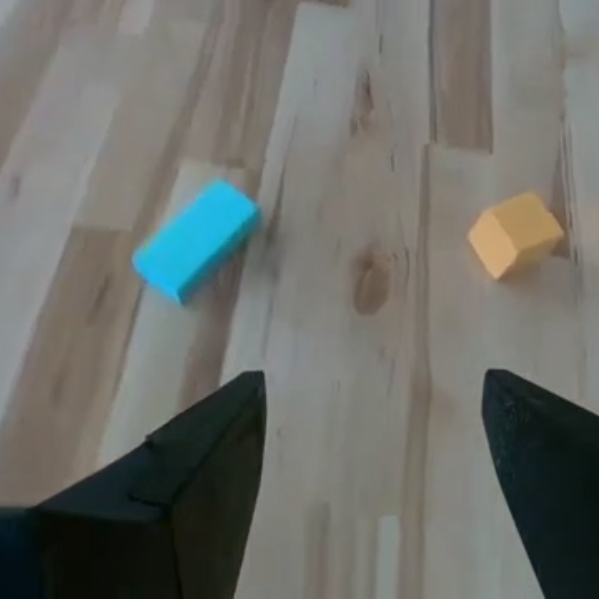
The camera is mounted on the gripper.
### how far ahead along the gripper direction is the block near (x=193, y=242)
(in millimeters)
Approximately 153 millimeters.

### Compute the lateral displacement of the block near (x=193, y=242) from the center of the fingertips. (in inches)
3.0 inches to the left, roughly.

